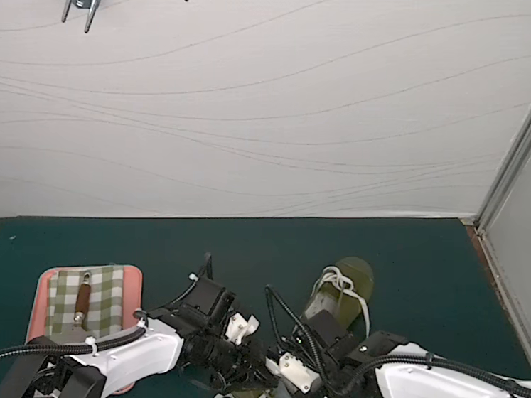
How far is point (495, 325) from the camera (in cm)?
107.6
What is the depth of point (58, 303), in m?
1.08
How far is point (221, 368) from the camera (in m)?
0.80
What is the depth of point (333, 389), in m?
0.73
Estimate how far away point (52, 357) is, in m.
0.54
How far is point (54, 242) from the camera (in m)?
1.21
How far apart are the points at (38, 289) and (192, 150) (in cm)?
44.2
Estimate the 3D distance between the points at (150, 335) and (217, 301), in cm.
16.1
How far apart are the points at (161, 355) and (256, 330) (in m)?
0.28
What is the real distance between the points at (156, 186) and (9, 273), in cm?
37.6
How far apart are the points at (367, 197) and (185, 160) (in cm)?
43.5
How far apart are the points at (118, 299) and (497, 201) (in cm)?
88.5
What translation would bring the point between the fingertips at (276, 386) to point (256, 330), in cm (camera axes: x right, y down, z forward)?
-3.2, -9.3, 1.6
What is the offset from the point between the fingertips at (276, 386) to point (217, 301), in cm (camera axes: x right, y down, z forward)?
-9.8, -14.9, -9.8
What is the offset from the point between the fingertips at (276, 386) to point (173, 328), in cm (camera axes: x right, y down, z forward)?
-15.7, -11.9, -18.6
